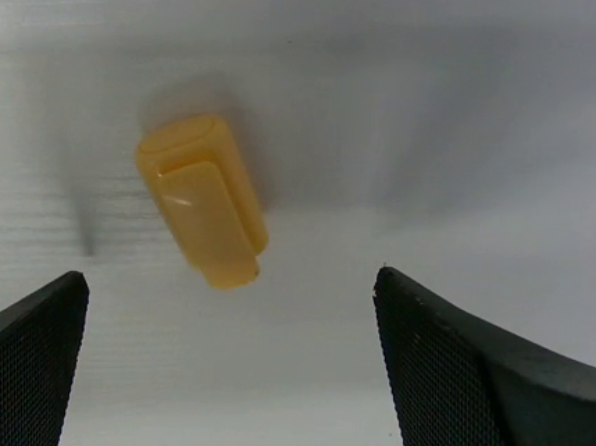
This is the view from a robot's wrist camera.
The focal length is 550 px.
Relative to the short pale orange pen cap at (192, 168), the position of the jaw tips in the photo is lower.
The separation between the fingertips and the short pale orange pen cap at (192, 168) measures 0.04 m.
